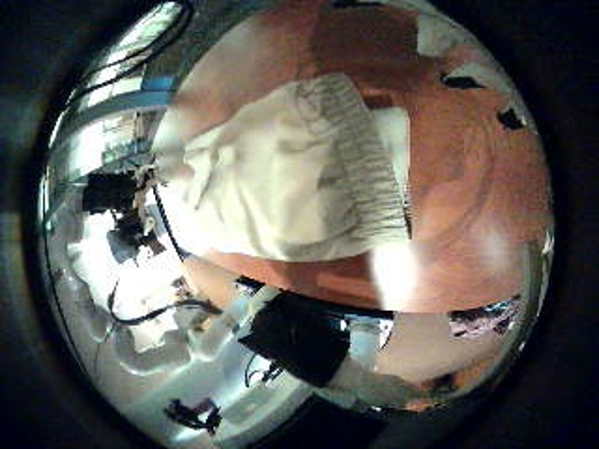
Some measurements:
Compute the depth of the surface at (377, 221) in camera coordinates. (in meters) 0.106 meters
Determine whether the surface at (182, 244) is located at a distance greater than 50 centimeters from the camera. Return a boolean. true
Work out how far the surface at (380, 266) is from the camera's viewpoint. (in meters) 0.177 meters
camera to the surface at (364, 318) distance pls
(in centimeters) 29.3 centimeters
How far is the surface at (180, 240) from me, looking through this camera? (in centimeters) 63.3 centimeters
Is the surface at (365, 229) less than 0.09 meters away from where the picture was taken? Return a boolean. false
